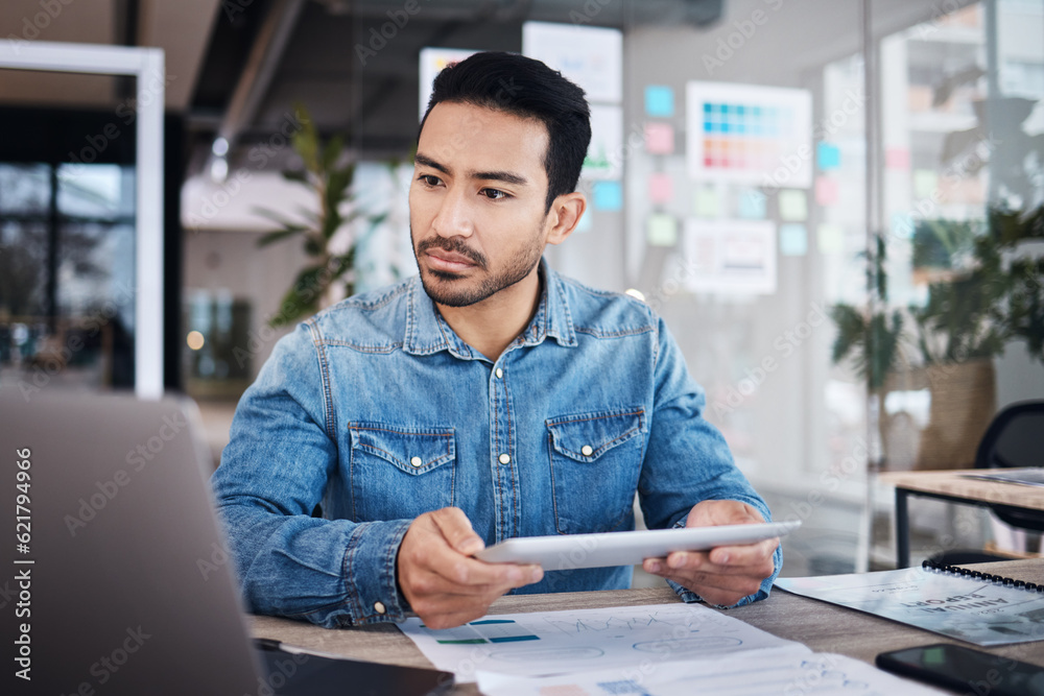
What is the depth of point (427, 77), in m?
4.012
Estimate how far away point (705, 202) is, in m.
3.896
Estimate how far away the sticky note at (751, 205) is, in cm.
390.4
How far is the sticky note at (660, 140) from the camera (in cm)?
389.3
